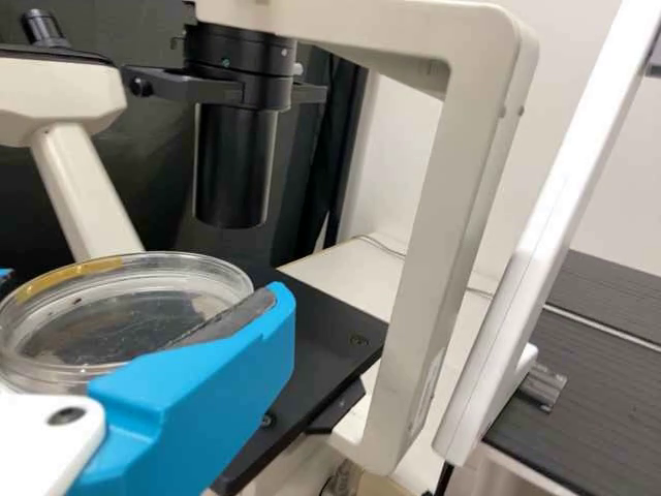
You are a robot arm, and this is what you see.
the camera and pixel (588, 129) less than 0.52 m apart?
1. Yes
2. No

1

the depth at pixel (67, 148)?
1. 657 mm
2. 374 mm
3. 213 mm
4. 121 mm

2

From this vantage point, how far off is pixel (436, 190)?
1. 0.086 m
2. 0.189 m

2

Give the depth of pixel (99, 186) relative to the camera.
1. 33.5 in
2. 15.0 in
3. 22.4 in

2

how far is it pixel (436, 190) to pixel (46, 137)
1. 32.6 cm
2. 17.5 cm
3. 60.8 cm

1

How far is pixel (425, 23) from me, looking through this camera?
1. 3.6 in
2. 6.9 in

2

